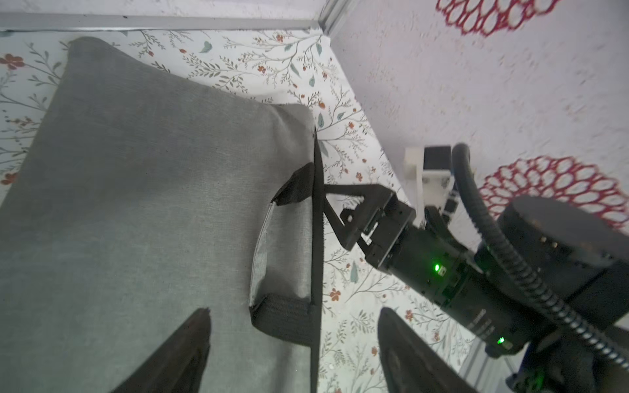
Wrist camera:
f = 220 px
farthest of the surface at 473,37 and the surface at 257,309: the surface at 473,37
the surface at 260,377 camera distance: 22.6 centimeters
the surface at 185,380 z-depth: 7.5 centimeters
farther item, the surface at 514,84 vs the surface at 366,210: the surface at 514,84
